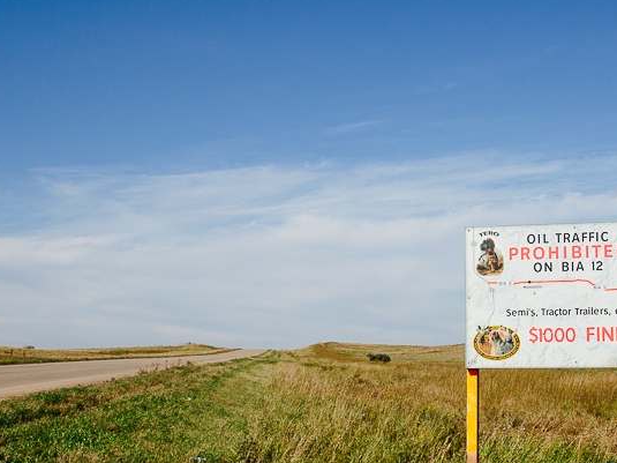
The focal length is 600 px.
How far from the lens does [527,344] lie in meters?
5.67

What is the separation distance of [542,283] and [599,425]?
5372 mm

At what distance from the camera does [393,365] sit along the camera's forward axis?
36.9 metres

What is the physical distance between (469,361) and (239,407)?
22.8 ft

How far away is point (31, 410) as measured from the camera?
11297 millimetres

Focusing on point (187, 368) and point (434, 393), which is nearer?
point (434, 393)

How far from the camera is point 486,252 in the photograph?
596cm

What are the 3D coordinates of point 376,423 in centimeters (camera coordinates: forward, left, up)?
(744, -87, -242)

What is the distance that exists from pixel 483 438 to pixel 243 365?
28669 mm

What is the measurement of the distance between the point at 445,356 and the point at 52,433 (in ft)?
219

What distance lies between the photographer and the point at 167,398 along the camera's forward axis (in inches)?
534

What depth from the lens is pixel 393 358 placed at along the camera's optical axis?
64463mm

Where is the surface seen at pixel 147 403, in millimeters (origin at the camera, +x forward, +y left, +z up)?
(12718, 3242, -3551)

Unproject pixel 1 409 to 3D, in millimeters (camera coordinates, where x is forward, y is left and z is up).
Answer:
(11361, 5387, -3192)

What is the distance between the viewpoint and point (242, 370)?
2820 cm

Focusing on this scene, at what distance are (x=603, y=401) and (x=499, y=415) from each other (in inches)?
143

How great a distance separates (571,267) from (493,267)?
77cm

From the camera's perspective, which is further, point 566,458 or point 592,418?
point 592,418

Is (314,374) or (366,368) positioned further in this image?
(366,368)

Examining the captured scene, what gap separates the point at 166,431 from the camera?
9.15 metres

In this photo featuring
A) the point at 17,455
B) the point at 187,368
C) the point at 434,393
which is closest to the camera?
the point at 17,455

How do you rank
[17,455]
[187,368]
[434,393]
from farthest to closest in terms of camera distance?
1. [187,368]
2. [434,393]
3. [17,455]

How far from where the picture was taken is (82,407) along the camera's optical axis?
12400 mm
